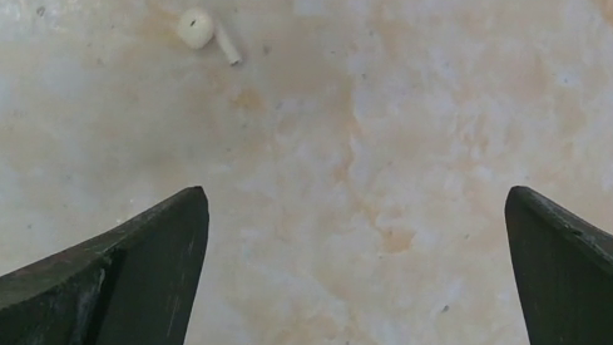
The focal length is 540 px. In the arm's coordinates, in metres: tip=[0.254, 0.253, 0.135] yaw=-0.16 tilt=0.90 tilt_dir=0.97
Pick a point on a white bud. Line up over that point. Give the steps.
White bud: pixel (206, 31)
Spot straight below the gripper: (239, 149)
Error right in the picture ≈ -0.016 m
Error up in the picture ≈ 0.053 m
Picture right, in the arm's axes = (cos(yaw), sin(yaw)) = (cos(-0.16), sin(-0.16)) = (0.987, -0.159)
Picture up, in the arm's axes = (-sin(yaw), cos(yaw)) = (0.159, 0.987)
Move = error right × picture right + error up × picture up = -0.016 × (0.987, -0.159) + 0.053 × (0.159, 0.987) = (-0.007, 0.055) m
Target = tip + move = (0.254, 0.253) + (-0.007, 0.055) = (0.247, 0.308) m
Length of the move = √((-0.007)² + 0.055²) = 0.055 m
Lined up before the move (within 0.02 m)? 0.055 ≥ 0.02, so no
